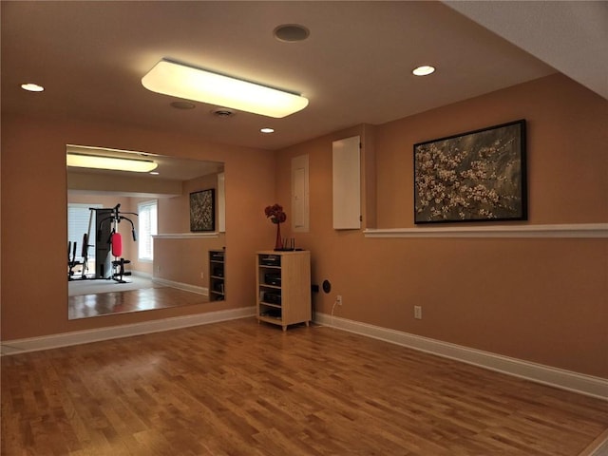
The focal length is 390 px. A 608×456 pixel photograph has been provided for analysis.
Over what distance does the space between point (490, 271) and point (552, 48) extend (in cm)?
186

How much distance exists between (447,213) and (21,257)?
408 centimetres

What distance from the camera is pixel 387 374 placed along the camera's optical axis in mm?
3047

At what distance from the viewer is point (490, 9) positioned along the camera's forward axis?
149 centimetres

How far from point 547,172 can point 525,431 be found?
5.98ft

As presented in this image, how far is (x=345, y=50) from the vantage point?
2.52 meters

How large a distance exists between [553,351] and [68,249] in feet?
14.6

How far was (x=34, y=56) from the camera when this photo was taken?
254cm

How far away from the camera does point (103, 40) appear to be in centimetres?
235

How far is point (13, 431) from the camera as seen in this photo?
2.20m

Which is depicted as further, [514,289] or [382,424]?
[514,289]

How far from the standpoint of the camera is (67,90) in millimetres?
3180

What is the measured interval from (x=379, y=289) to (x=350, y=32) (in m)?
2.63

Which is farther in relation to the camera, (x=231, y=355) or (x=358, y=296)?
(x=358, y=296)

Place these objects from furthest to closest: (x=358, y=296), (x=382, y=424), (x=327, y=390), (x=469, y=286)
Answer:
(x=358, y=296), (x=469, y=286), (x=327, y=390), (x=382, y=424)

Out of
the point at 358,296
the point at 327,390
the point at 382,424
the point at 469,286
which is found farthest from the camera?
the point at 358,296

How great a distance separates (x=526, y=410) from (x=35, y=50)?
3.84 metres

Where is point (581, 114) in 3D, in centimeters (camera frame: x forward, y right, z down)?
(274, 197, -80)

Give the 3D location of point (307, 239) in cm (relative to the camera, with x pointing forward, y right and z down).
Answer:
(506, 4, 16)

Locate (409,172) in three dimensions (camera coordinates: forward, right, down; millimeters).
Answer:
(3904, 1068, -560)

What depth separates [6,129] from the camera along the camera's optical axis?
12.1 feet

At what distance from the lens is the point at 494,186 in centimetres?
317

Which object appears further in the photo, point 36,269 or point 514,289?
point 36,269
